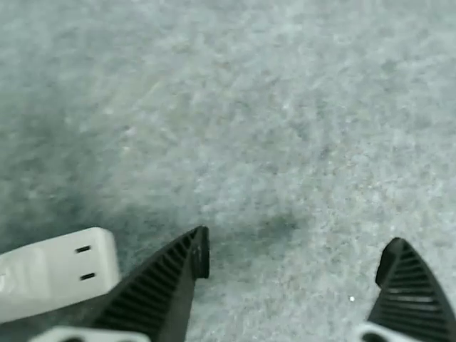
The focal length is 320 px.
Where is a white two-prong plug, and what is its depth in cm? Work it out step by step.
Position in the image: (62, 271)
Edge pixels: (46, 240), (64, 306)
Size in pixels = √((64 - 46)² + (306 - 240)²) = 68 px
Real size ≈ 2.9 cm
Distance = focal length × real size / size in pixels = 320 × 2.9 / 68 = 13.6 cm
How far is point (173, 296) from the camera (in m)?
0.09
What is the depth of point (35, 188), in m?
0.16
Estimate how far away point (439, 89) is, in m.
0.17
